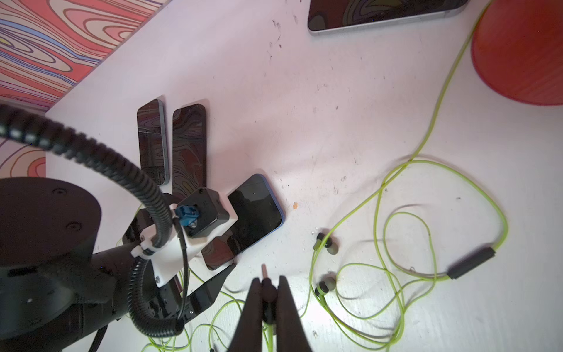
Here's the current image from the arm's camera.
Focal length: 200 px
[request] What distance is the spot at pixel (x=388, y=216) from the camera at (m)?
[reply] I'd estimate 0.198 m.
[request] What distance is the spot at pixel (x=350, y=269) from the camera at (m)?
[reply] I'd estimate 0.212 m.
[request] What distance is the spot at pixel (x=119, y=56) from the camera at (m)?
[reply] I'd estimate 0.450 m.
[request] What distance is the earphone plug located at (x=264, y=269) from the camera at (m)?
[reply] I'd estimate 0.234 m.
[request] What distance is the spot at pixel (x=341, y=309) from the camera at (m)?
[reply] I'd estimate 0.214 m.
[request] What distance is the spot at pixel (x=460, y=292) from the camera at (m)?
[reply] I'd estimate 0.171 m.
